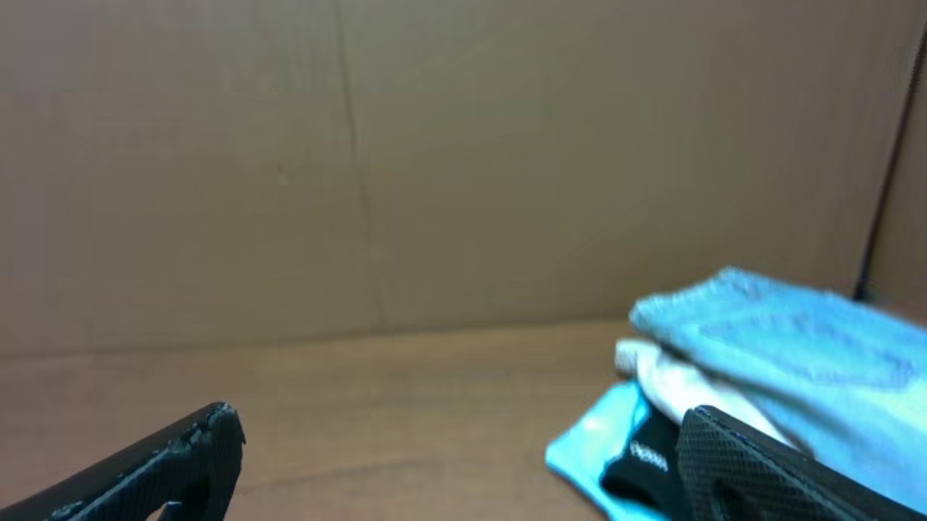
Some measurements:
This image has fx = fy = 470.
[INFO] the denim at (821, 359) left or right of hand: Right
[INFO] forward distance from the fingertips along the approach axis to the denim at (821, 359): 24.5 cm
